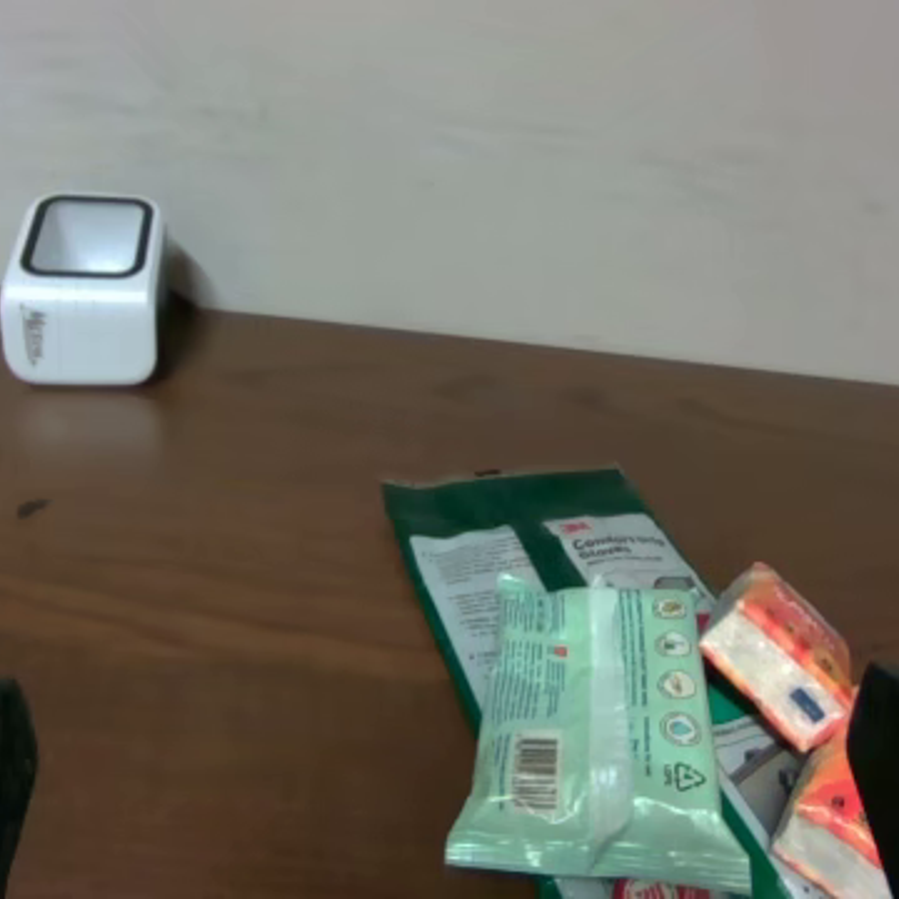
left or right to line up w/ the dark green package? Right
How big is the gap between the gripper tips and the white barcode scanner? 44.9 centimetres
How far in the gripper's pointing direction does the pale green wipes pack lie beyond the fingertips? 10.3 centimetres
